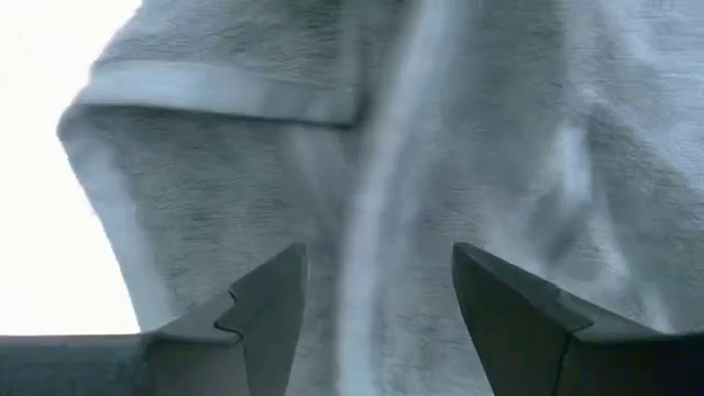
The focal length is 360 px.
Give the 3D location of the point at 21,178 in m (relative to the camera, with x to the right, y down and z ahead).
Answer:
(-0.151, -0.009, 0.162)

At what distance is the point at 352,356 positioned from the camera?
0.168m

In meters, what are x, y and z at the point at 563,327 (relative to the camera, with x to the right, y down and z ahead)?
(0.036, 0.022, 0.060)

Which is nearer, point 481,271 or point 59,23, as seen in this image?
point 481,271

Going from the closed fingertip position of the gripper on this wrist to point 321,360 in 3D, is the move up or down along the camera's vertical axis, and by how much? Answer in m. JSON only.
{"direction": "down", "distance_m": 0.056}

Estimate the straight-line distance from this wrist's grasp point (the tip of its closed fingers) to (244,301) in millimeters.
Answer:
52

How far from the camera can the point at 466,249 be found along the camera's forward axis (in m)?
0.099

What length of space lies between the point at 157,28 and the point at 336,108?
3.70 inches

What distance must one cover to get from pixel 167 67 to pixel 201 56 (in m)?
0.017

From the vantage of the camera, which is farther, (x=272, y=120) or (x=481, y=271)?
(x=272, y=120)

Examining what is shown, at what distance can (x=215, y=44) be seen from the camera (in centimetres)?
17.5

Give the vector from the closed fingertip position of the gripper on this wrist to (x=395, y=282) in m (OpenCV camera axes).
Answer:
(0.011, 0.023, 0.069)

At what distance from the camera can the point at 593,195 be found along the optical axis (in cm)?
20.5

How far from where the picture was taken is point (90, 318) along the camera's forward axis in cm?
16.2

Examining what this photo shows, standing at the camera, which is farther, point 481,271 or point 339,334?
point 339,334

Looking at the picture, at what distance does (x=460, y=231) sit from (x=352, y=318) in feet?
0.236

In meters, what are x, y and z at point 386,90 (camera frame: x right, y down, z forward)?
(0.018, -0.056, 0.183)

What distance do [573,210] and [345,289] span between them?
136mm

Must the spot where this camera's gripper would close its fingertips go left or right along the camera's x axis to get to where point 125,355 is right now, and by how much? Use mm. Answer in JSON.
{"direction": "left", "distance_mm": 32}

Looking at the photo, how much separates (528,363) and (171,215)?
6.25 inches

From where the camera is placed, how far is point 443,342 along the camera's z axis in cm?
17.6

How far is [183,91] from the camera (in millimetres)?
171

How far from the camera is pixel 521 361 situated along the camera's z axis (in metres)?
0.071

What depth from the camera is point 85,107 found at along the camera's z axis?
16.5 centimetres

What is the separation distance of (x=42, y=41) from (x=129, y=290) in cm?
12.6
